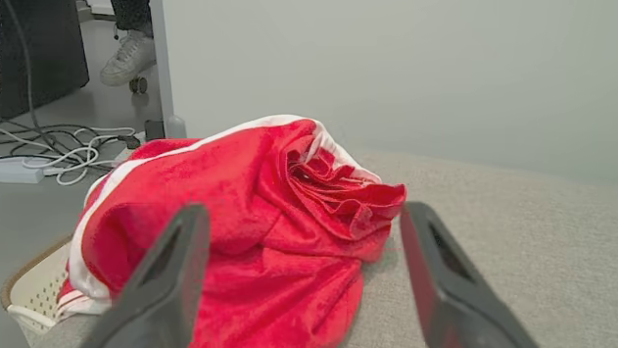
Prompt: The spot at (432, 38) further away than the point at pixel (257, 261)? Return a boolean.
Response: True

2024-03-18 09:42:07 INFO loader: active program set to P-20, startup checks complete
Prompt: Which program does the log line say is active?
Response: The active program is P-20.

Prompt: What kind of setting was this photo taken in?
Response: It looks like an indoor room with a grey floor and a plain, pale panel.

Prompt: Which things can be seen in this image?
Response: There is a red and white cloth, a light basket with holes, some black and white cables, a grey shoe, a pale panel and two gripper fingers.

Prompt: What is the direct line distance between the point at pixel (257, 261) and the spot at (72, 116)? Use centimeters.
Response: 159.2

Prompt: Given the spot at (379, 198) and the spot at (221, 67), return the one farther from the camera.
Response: spot at (221, 67)

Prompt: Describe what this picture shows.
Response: A crumpled red cloth with white trim is between two dark gripper fingers above a greyish-beige surface, with cables and a person's shoe in the background.

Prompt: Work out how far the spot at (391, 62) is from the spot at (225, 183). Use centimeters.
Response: 56.0

